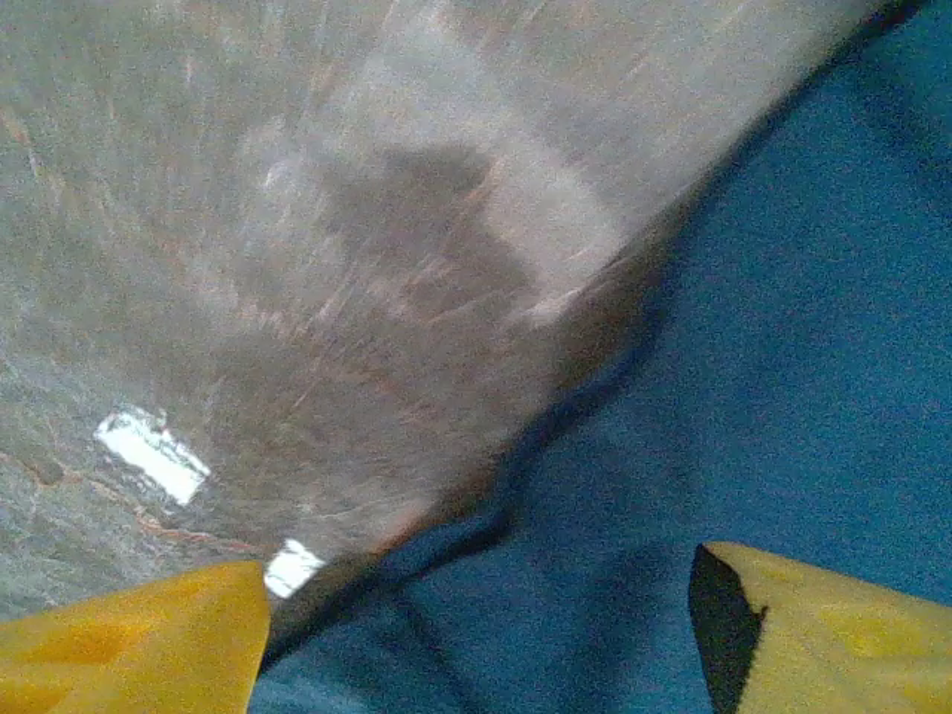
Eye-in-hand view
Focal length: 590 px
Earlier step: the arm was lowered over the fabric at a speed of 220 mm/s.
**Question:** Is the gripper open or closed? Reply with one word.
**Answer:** Open

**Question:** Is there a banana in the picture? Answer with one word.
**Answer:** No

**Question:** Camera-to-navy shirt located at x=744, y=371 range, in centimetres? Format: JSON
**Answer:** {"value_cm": 11.3}

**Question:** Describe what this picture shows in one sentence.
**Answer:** Two yellow gripper fingers are seen over a blue piece of fabric lying on a shiny, streaked brown-grey surface with bright white reflections.

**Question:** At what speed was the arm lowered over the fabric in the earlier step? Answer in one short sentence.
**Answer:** The arm was lowered at 220 mm/s.

